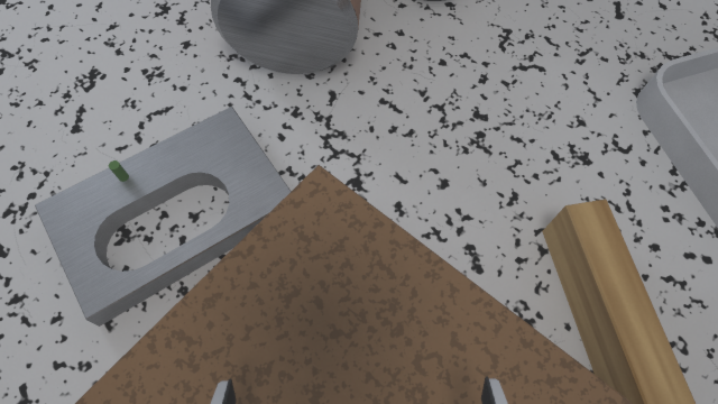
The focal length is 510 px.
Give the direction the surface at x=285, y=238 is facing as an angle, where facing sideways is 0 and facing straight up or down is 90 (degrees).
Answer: 90°
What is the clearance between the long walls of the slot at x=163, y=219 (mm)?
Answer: 32 millimeters
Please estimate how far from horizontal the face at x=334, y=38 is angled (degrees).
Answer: 90°
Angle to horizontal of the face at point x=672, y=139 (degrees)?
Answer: 90°
